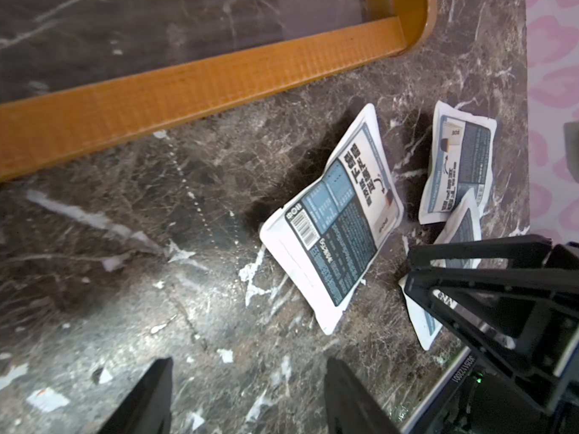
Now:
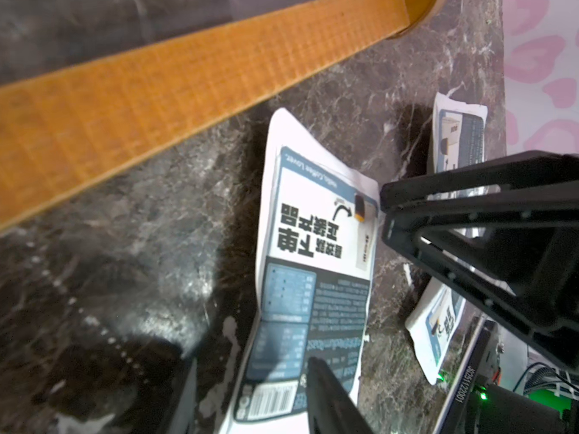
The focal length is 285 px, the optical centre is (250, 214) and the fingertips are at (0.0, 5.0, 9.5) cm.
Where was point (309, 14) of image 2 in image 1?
[328, 38]
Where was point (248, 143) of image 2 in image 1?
[285, 116]
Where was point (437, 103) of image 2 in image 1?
[438, 109]
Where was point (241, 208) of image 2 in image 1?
[277, 155]
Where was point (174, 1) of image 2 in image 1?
[251, 29]
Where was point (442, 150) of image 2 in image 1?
[442, 148]
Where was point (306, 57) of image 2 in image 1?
[324, 62]
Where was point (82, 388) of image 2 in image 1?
[182, 230]
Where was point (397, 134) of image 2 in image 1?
[402, 130]
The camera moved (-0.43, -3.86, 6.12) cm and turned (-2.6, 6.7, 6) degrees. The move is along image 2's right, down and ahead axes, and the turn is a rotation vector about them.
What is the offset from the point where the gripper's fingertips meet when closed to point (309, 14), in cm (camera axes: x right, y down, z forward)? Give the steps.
Match in image 1: (328, 38)
Lens distortion: small
Corrected for the turn = (328, 38) rotated by (2.6, -6.7, -6) degrees = (276, 18)
Shift in x = 276 - 309 = -33 px
Pixels from centre = 276 - 250 = 26 px
Depth = (focal length * move right - pixels from centre * move ahead) / shift = (285 * (-0.43) - 26 * 6.12) / (-33) = (-122.55 - 159.12) / (-33) = -281.67 / (-33) = 8.5 cm
Right of the camera ≈ 1.8 cm
Down from the camera ≈ -5.6 cm
From the fingertips = (right, down, depth) - fingertips = (1.8, -5.6, 8.5) - (0.0, 5.0, 9.5) = (1.8, -10.6, -1.0) cm
Between the fingers? no
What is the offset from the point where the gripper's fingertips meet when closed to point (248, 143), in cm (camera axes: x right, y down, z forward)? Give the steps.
Match in image 1: (285, 116)
Lens distortion: small, but non-square pixels can throw off triangulation
Estimated depth ≈ 10.6 cm
Right of the camera = (x - centre x) * depth / focal length = (248 - 250) * 10.6 / 285 = -0.1 cm
Down from the camera = (y - centre y) * depth / focal length = (143 - 214) * 10.6 / 285 = -2.6 cm
From the fingertips = (right, down, depth) - fingertips = (-0.1, -2.6, 10.6) - (0.0, 5.0, 9.5) = (-0.1, -7.6, 1.1) cm
Between the fingers? no
